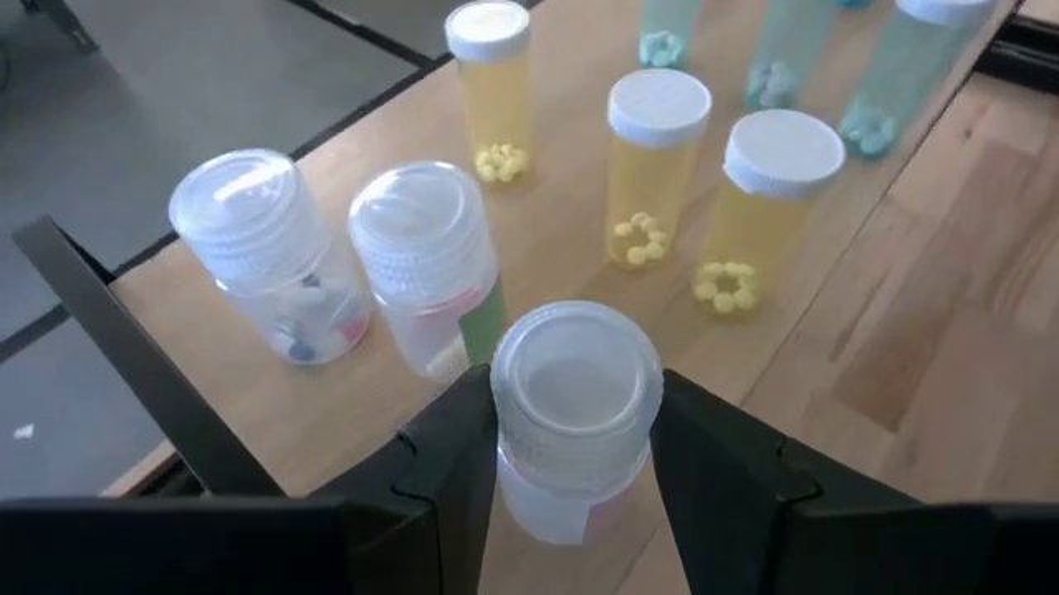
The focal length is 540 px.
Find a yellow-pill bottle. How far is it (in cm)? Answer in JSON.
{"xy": [659, 104], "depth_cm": 14.0}
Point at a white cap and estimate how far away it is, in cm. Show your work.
Pixel: (785, 154)
Edges: (729, 142), (841, 166)
Size in pixels = sqrt((841 - 729)^2 + (166 - 142)^2) = 115 px
Physical size ≈ 2.6 cm
Depth = focal length * physical size / size in pixels = 540 * 2.6 / 115 = 12.2 cm
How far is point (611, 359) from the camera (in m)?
0.10
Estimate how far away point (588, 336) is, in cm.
9.9
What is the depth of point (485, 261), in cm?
13.3
